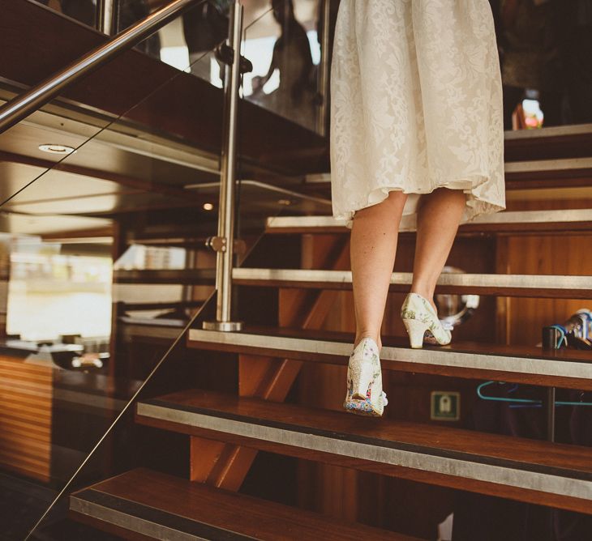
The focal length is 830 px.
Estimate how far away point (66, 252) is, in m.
2.015
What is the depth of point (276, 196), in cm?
260.9
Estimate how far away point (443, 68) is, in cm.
176.1
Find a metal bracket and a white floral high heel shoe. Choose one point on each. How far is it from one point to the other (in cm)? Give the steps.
Metal bracket: pixel (222, 244), depth ≈ 224.6 cm
White floral high heel shoe: pixel (365, 381), depth ≈ 168.9 cm
Gap in the image plane ≈ 45.0 cm
Depth gap = 224.6 − 168.9 = 55.7 cm
Total distance = √(gap in the image plane² + depth gap²) = √(45.0² + 55.7²) = 71.6 cm
